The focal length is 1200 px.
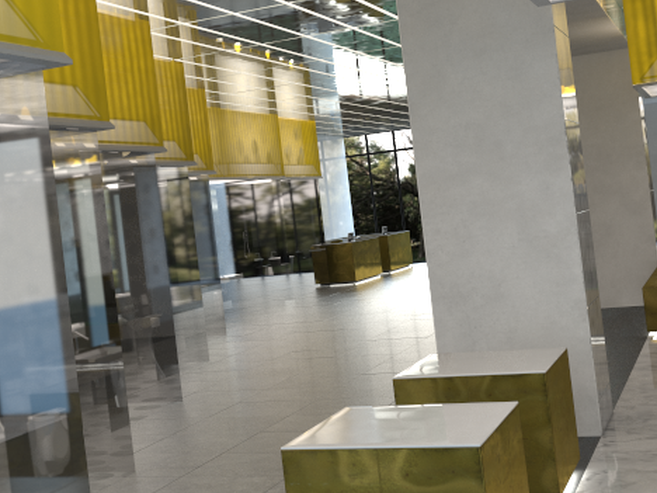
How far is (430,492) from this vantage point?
774cm

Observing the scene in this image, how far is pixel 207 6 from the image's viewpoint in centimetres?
1779

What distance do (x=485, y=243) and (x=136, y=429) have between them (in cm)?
558

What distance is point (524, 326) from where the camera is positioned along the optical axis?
13610 mm

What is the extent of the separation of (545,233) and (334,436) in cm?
585

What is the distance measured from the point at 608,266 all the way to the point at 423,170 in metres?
13.9

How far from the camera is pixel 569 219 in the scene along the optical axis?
13403 millimetres

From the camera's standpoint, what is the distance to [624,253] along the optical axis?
26.8 metres

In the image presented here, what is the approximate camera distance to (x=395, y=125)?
5100 cm

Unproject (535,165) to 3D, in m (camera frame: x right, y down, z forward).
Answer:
(2.15, -0.88, 13.47)

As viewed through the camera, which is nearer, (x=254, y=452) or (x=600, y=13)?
(x=254, y=452)

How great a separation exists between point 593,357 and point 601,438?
0.85m

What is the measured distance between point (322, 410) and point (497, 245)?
4.11m

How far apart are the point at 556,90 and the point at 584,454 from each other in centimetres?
378

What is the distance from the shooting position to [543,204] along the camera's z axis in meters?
13.5

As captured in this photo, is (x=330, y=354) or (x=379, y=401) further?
(x=330, y=354)

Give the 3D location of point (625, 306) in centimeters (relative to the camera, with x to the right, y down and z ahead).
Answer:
(605, 125, 2680)

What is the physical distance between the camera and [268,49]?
23304 millimetres

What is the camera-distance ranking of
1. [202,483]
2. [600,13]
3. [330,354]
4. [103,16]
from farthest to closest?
[330,354], [600,13], [103,16], [202,483]

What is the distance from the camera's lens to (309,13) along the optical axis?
19.7 m

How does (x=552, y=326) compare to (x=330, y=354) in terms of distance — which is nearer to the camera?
(x=552, y=326)

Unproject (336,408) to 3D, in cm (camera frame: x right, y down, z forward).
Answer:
(5, 219, 1664)

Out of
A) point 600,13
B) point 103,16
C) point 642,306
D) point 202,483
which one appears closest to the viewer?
point 202,483
